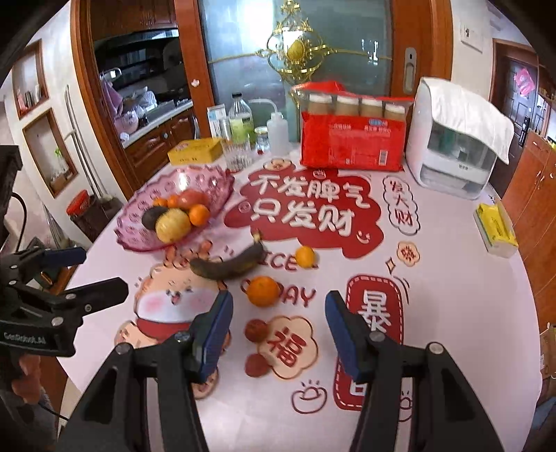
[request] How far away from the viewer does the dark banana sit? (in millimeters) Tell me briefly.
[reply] Close to 322 mm.
